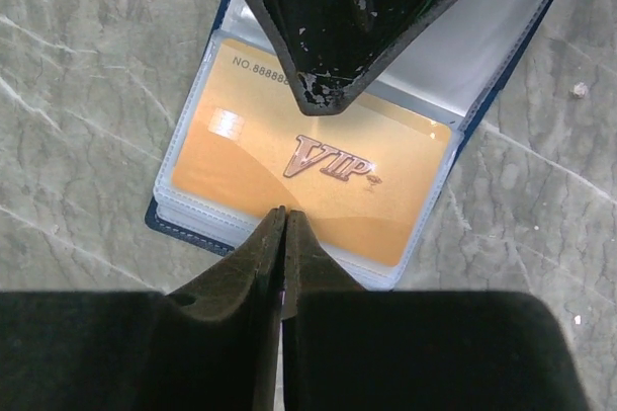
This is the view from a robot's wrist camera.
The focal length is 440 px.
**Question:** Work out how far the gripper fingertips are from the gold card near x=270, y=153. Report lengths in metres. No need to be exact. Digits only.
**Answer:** 0.02

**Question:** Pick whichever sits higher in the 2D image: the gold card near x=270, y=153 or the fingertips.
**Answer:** the gold card near x=270, y=153

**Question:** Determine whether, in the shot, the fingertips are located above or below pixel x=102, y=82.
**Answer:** below

